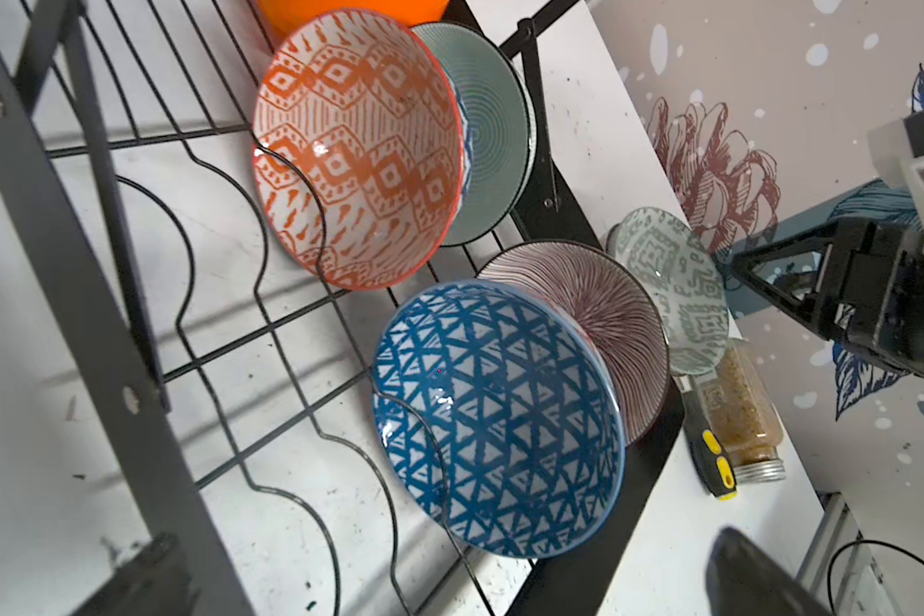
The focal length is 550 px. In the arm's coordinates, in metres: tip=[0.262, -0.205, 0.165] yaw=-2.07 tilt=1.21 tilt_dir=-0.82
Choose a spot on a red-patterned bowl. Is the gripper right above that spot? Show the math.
Red-patterned bowl: pixel (359, 120)
Spot straight below the gripper: (242, 597)
Error right in the image ≈ 0.027 m
Error up in the image ≈ 0.205 m
Image right, in the arm's axes = (cos(yaw), sin(yaw)) = (cos(-2.07), sin(-2.07)) = (-0.479, -0.878)
Image up, in the arm's axes = (-sin(yaw), cos(yaw)) = (0.878, -0.479)
Move = error right × image right + error up × image up = 0.027 × (-0.479, -0.878) + 0.205 × (0.878, -0.479) = (0.167, -0.122) m
Goal = tip + move = (0.262, -0.205) + (0.167, -0.122) = (0.429, -0.327) m
Distance to move = √(0.167² + (-0.122)²) = 0.207 m
Lined up (within 0.02 m)? 0.207 ≥ 0.02, so no
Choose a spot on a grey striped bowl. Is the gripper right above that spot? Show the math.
Grey striped bowl: pixel (494, 100)
Spot straight below the gripper: (242, 597)
Error right in the image ≈ 0.073 m
Error up in the image ≈ 0.205 m
Image right, in the arm's axes = (cos(yaw), sin(yaw)) = (cos(-2.07), sin(-2.07)) = (-0.479, -0.878)
Image up, in the arm's axes = (-sin(yaw), cos(yaw)) = (0.878, -0.479)
Move = error right × image right + error up × image up = 0.073 × (-0.479, -0.878) + 0.205 × (0.878, -0.479) = (0.145, -0.162) m
Goal = tip + move = (0.262, -0.205) + (0.145, -0.162) = (0.407, -0.367) m
Distance to move = √(0.145² + (-0.162)²) = 0.217 m
Lined up (within 0.02 m)? 0.217 ≥ 0.02, so no
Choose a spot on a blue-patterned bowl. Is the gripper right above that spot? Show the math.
Blue-patterned bowl: pixel (494, 370)
Spot straight below the gripper: (242, 597)
Error right in the image ≈ 0.099 m
Error up in the image ≈ 0.087 m
Image right, in the arm's axes = (cos(yaw), sin(yaw)) = (cos(-2.07), sin(-2.07)) = (-0.479, -0.878)
Image up, in the arm's axes = (-sin(yaw), cos(yaw)) = (0.878, -0.479)
Move = error right × image right + error up × image up = 0.099 × (-0.479, -0.878) + 0.087 × (0.878, -0.479) = (0.029, -0.129) m
Goal = tip + move = (0.262, -0.205) + (0.029, -0.129) = (0.291, -0.334) m
Distance to move = √(0.029² + (-0.129)²) = 0.132 m
Lined up (within 0.02 m)? 0.132 ≥ 0.02, so no
